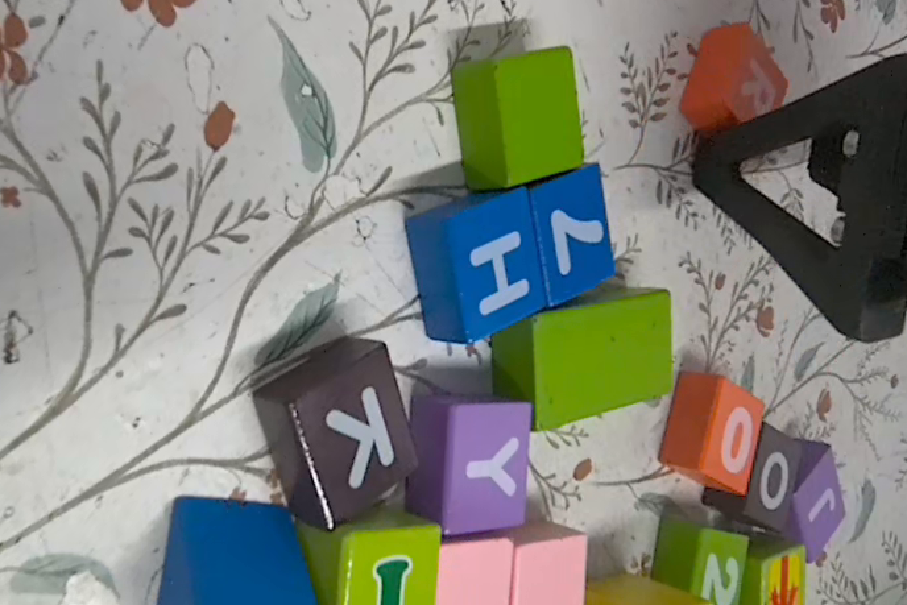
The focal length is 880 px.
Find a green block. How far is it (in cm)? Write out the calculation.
Pixel: (583, 361)
Edges: (571, 306), (600, 413)
Size in the image = √((600 - 571)² + (413 - 306)²) = 111 px
Real size ≈ 3.0 cm
Depth = focal length · real size / size in the image = 880 · 3.0 / 111 = 23.8 cm
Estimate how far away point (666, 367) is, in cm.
26.4
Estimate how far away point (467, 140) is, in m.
0.23
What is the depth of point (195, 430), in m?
0.19
